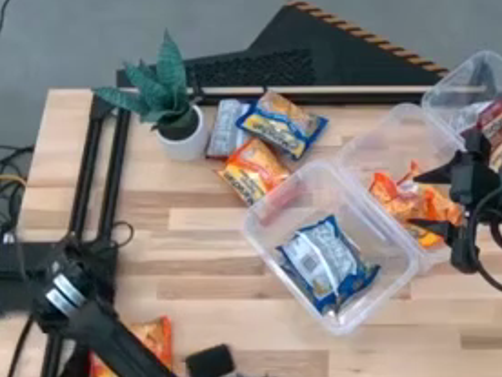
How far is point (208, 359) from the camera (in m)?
0.763
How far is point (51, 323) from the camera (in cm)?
63.1
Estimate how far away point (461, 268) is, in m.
0.710
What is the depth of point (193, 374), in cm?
76.0
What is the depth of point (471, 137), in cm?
75.0
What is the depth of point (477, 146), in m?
0.745
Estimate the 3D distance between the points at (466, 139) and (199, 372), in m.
0.463
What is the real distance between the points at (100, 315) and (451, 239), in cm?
41.2
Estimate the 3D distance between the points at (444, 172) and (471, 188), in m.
0.106
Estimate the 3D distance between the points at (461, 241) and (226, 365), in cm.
34.6
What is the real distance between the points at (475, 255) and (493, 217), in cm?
5.2
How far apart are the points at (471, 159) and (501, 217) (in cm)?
8.6
